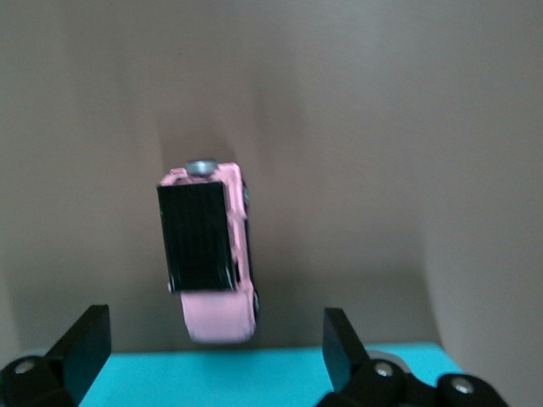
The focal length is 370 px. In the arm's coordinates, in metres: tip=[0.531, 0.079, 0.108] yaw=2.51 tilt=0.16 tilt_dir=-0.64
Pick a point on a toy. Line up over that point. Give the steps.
Toy: at (207, 252)
Going straight down, the gripper lands at: (242, 266)
Gap right in the picture ≈ -0.020 m
Gap up in the picture ≈ 0.012 m
Picture right, in the arm's axes = (cos(yaw), sin(yaw)) = (cos(2.51), sin(2.51)) = (-0.807, 0.590)
Picture up, in the arm's axes = (-sin(yaw), cos(yaw)) = (-0.590, -0.807)
Move = gap right × picture right + gap up × picture up = -0.020 × (-0.807, 0.590) + 0.012 × (-0.590, -0.807) = (0.009, -0.021) m
New position = tip + move = (0.531, 0.079) + (0.009, -0.021) = (0.540, 0.058) m
Distance to move = √(0.009² + (-0.021)²) = 0.023 m
Lined up already (within 0.02 m)? 0.023 ≥ 0.02, so no
